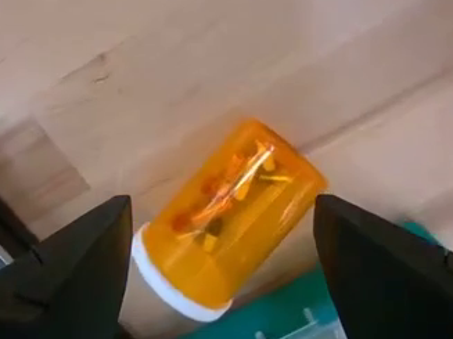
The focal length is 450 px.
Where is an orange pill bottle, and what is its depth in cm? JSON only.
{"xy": [233, 212], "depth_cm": 18.4}
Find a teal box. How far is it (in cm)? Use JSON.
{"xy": [295, 330], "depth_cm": 18.3}
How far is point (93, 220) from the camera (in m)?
0.088
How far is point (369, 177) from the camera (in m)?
0.193
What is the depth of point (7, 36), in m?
0.160
